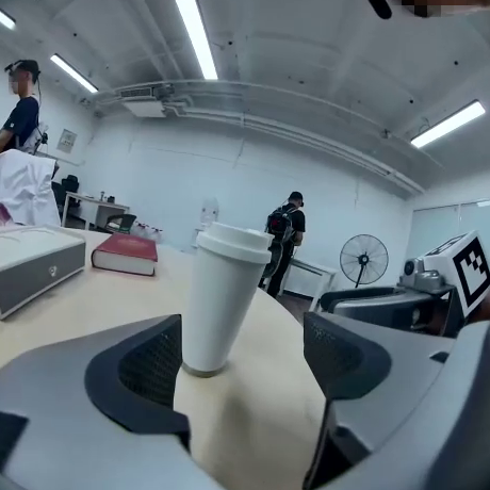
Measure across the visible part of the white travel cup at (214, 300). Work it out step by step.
Actual span: about 7.1 cm
Endpoints: (189, 296), (248, 306)
Span in pixels = sqrt((248 - 189)^2 + (306 - 296)^2) = 60 px
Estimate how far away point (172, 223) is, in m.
3.01
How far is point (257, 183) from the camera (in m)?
2.92
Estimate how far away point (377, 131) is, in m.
2.24
